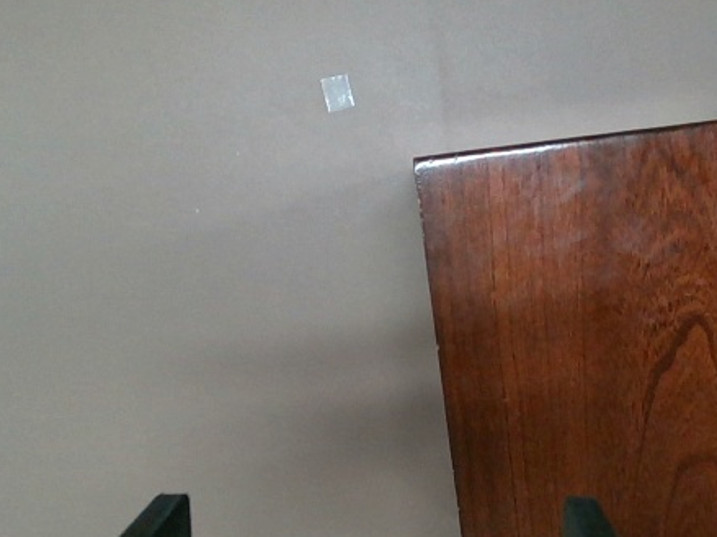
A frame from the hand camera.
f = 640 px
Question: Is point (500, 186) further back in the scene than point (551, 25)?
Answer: no

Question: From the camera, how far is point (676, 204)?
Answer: around 35 centimetres

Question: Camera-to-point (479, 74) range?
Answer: around 55 centimetres

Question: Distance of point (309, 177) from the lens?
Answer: around 58 centimetres

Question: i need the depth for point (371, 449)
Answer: around 60 centimetres

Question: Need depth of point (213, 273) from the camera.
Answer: around 60 centimetres

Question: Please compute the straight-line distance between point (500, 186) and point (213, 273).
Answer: around 32 centimetres

